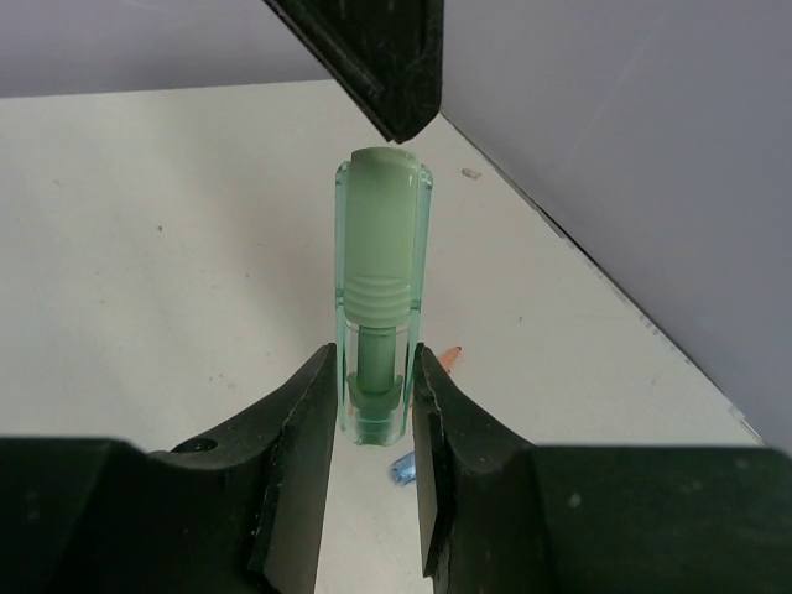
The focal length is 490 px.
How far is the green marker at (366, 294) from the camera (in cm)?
13.8
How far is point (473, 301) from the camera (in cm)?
56.4
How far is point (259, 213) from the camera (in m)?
0.55
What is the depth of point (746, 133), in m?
0.52
